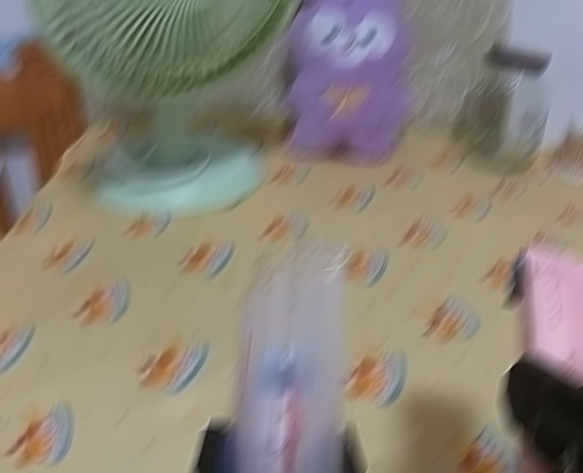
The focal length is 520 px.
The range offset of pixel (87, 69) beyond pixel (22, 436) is 0.099 m.
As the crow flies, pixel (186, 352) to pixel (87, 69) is 0.209 m.
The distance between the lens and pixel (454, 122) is 0.662 m.
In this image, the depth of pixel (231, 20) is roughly 0.362 m.
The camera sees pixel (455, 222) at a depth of 0.450 m.
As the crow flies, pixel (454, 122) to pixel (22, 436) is 0.618 m.
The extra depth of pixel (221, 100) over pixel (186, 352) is 0.347 m.
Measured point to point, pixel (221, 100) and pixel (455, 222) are 0.344 m apart.
